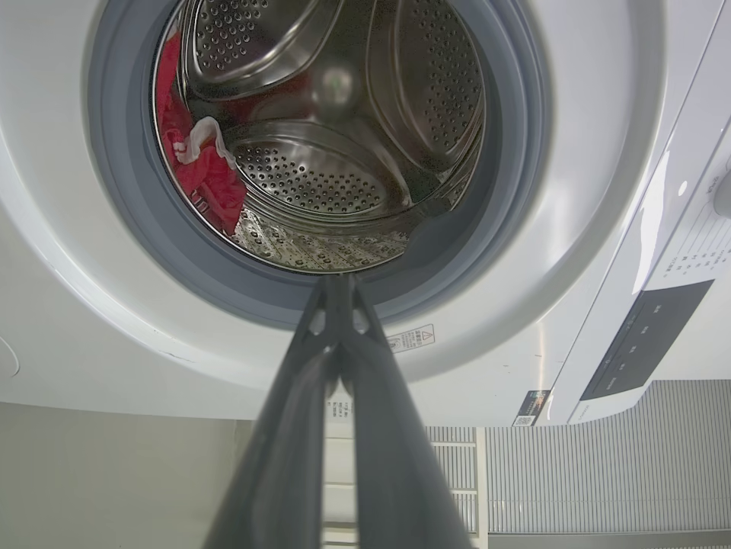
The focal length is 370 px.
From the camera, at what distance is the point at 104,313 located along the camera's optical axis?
1.156 ft

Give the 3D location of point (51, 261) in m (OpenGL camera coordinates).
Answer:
(-0.286, 0.011, -0.319)

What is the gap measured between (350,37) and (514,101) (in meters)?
0.416

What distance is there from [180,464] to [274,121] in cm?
100.6

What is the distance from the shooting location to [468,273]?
0.347m

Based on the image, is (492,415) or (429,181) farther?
(429,181)

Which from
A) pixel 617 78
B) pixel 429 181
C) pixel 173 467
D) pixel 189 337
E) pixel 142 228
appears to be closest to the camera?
pixel 617 78

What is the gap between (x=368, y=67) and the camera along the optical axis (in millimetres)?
596

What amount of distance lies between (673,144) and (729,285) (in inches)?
9.06

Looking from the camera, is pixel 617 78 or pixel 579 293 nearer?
pixel 617 78

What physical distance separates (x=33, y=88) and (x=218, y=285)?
0.689 feet

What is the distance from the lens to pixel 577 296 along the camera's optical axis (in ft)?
1.128

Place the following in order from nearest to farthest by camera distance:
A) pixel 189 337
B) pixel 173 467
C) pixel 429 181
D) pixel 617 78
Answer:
pixel 617 78, pixel 189 337, pixel 429 181, pixel 173 467

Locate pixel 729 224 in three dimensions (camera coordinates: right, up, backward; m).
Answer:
(0.308, 0.042, -0.321)

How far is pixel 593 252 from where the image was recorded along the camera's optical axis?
318mm

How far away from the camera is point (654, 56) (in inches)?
9.35

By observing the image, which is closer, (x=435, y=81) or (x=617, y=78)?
(x=617, y=78)

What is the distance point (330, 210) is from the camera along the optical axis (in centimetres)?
76.2

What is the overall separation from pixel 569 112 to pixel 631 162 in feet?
0.196

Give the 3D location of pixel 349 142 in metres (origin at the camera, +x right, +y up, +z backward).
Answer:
(-0.030, 0.239, -0.673)

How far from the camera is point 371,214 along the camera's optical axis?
768 millimetres

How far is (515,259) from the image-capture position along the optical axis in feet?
1.113
